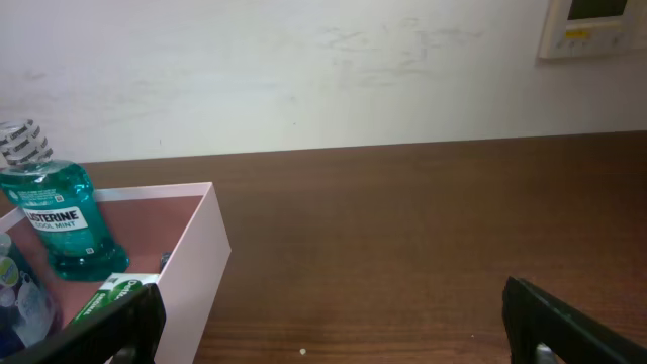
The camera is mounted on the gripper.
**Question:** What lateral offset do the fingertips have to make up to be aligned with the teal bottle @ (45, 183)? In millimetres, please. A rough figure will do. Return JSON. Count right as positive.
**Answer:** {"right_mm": -247}

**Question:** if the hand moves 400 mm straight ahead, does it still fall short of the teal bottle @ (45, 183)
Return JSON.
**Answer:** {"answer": false}

